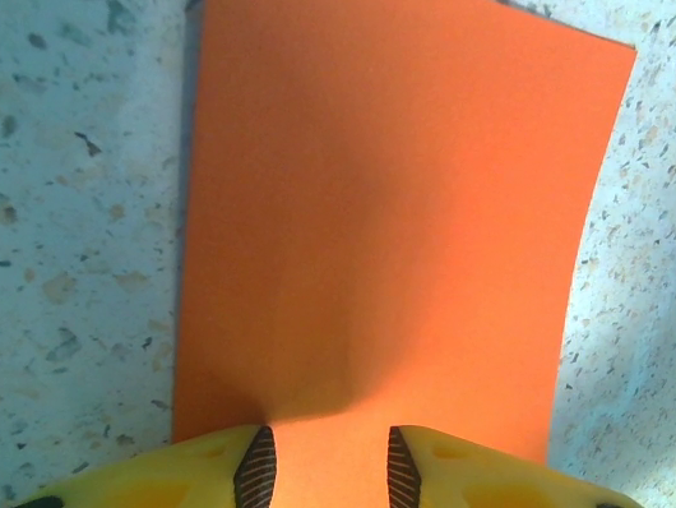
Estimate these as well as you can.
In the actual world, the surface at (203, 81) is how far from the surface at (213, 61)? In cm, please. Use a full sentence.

The distance of the surface at (203, 81) from the surface at (213, 61) is about 0.3 cm.

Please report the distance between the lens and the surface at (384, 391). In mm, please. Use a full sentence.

From the viewpoint of this photo, the surface at (384, 391) is 103 mm away.

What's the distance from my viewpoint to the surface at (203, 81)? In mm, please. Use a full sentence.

The range from the camera to the surface at (203, 81) is 64 mm.

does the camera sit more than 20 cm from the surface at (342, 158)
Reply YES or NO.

NO.

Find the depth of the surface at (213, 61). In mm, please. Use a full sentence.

Looking through the camera, the surface at (213, 61) is about 64 mm away.

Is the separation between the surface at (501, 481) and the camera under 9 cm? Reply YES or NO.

YES.

